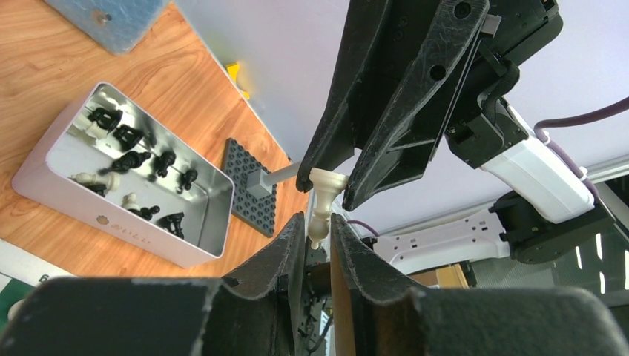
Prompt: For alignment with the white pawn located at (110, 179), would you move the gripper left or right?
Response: left

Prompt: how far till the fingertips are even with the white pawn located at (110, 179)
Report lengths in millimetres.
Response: 116 mm

